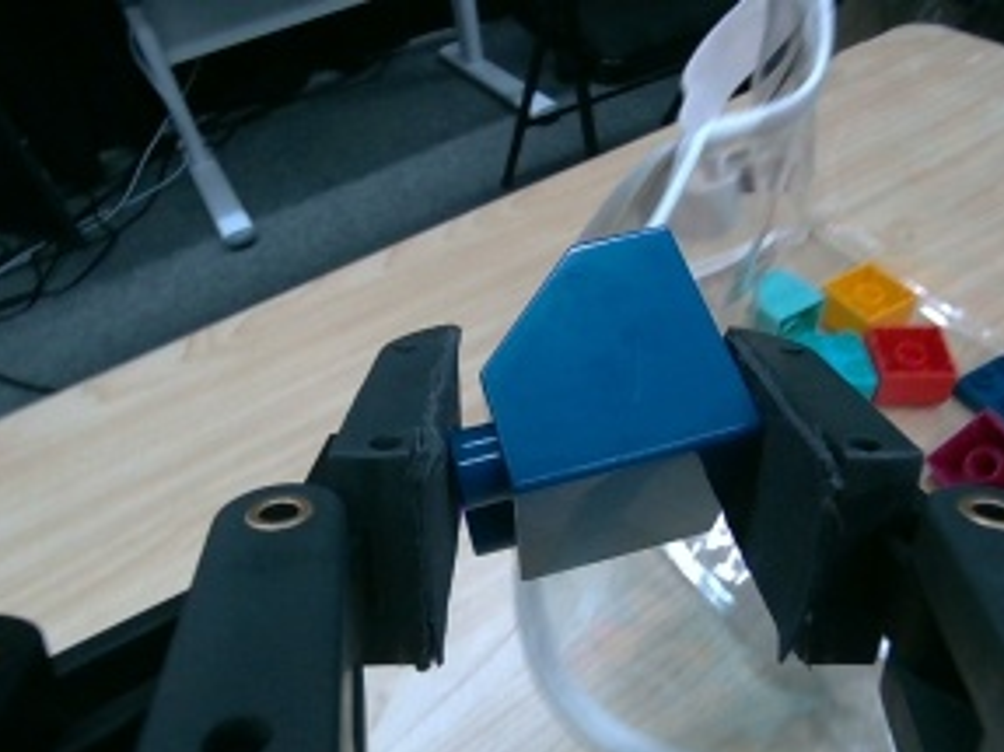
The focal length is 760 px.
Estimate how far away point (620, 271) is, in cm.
10.9
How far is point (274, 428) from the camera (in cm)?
36.4
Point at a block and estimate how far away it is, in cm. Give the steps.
Position in the image: (907, 348)
Edges: (876, 365), (953, 365)
Apparent size = 953 − 876 = 77 px
Real size ≈ 3.2 cm
Distance from the camera = focal length × real size ÷ apparent size = 760 × 3.2 ÷ 77 = 31.6 cm
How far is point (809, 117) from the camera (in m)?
0.20
